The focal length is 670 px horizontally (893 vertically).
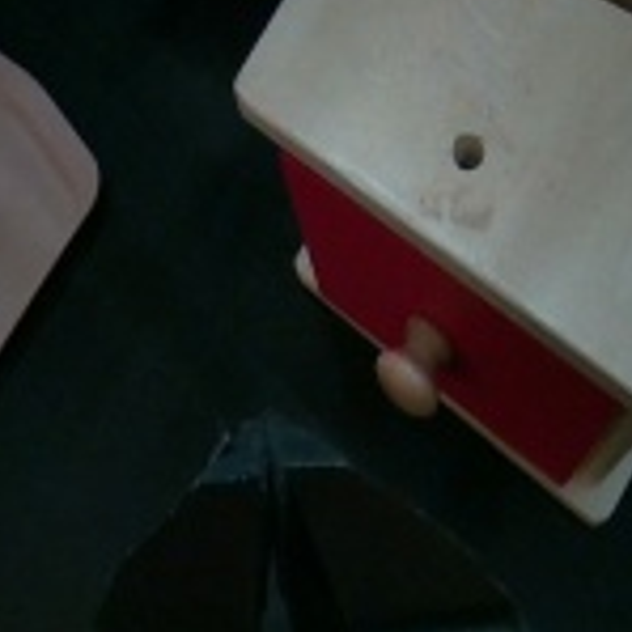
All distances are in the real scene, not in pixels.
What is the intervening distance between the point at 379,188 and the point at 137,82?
0.717ft

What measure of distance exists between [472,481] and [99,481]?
0.160m

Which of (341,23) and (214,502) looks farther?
(341,23)

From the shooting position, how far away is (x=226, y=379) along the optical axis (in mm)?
294

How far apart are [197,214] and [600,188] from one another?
19.8cm

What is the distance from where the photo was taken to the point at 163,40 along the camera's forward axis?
14.31 inches

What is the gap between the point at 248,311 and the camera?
0.992 ft

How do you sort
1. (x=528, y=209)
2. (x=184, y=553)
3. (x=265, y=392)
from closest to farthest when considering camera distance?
(x=184, y=553) → (x=528, y=209) → (x=265, y=392)

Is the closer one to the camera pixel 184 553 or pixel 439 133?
pixel 184 553

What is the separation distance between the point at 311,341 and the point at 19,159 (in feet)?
0.617

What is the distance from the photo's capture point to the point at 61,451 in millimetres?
297

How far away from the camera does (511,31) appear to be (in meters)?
0.190

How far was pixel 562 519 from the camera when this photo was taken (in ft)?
0.827

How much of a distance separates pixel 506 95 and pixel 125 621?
149 millimetres

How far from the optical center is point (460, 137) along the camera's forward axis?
184 millimetres

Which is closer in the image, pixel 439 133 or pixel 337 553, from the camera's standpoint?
pixel 337 553

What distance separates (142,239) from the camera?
0.325 m

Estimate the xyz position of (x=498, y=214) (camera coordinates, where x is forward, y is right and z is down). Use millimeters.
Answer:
(175, 45, -19)

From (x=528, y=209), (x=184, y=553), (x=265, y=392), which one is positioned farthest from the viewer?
(x=265, y=392)

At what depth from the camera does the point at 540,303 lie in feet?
0.546

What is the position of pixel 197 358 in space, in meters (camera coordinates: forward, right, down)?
(0.300, -0.054, 0.014)

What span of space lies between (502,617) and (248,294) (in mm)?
236

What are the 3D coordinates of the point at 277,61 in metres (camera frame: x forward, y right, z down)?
(0.202, -0.012, -0.057)
